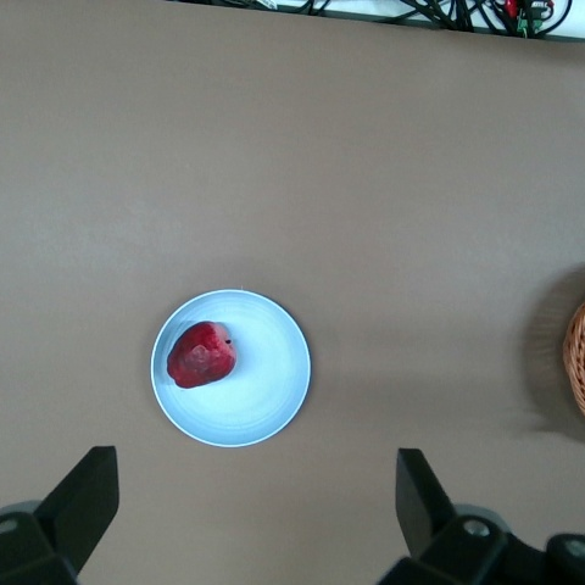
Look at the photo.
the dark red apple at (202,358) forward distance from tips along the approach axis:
372 mm
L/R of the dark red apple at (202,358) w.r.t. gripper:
Left
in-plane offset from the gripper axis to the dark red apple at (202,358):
86 mm to the left / 40 mm down
